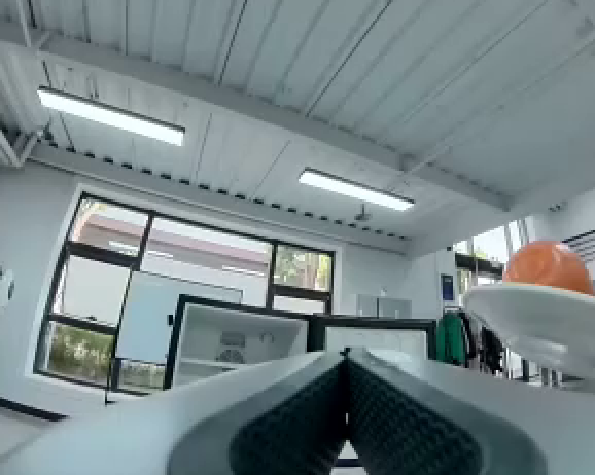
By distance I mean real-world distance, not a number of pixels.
* **Euclidean distance the spot at pixel [359, 290] to the spot at pixel [305, 186]:** 186 centimetres
* **estimated depth of the spot at pixel [552, 334]:** 12 centimetres
* **the spot at pixel [313, 149] depth (from camera):** 287 centimetres
* **the spot at pixel [449, 260] depth estimate:** 539 centimetres
